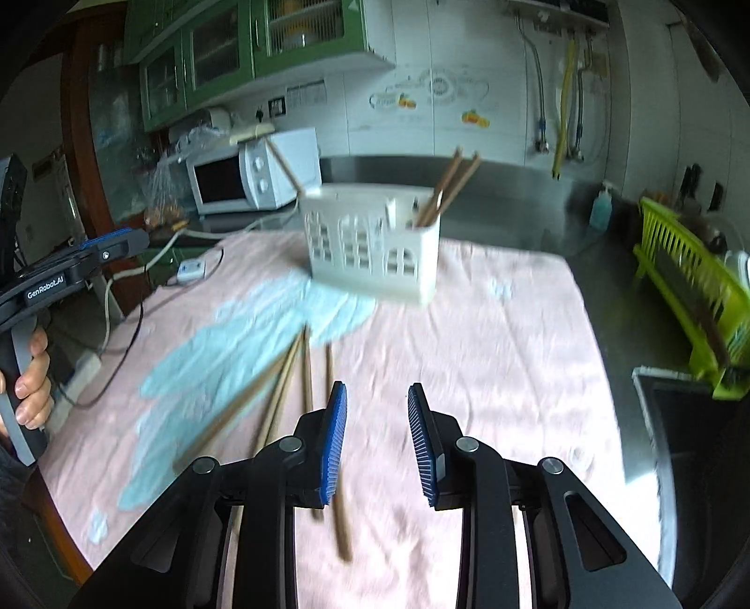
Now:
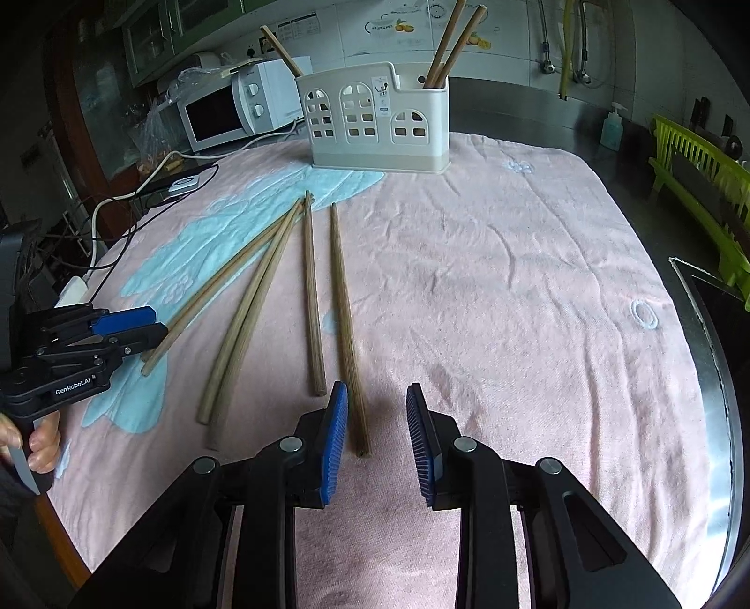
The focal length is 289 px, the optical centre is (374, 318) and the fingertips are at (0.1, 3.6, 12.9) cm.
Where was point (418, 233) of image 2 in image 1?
[397, 387]
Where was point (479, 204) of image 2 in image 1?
[454, 349]
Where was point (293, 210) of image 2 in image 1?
[295, 345]
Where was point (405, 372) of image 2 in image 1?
[377, 511]
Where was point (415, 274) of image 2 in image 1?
[391, 432]
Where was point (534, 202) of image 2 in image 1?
[505, 343]
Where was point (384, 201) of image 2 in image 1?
[372, 344]
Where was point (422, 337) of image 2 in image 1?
[391, 486]
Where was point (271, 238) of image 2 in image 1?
[277, 375]
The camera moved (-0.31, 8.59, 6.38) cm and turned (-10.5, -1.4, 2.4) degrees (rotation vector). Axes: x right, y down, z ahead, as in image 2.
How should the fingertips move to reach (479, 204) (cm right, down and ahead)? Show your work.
Same point in image 1: (454, 349)
Lens distortion: too large to triangulate
Estimated depth ≈ 25.5 cm
Right of the camera ≈ 10.3 cm
Down from the camera ≈ -11.3 cm
Offset = (right, down, depth) - fingertips = (10.3, -11.3, 25.5) - (0.1, 3.6, 12.9) = (10.2, -14.9, 12.6) cm
Would the fingertips close on that exact spot? no
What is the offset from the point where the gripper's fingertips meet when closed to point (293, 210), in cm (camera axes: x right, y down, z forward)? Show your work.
Same point in image 1: (295, 345)
Lens distortion: too large to triangulate
Estimated depth ≈ 27.2 cm
Right of the camera ≈ -8.2 cm
Down from the camera ≈ -11.1 cm
Offset = (right, down, depth) - fingertips = (-8.2, -11.1, 27.2) - (0.1, 3.6, 12.9) = (-8.3, -14.7, 14.3) cm
Would the fingertips close on that exact spot? no
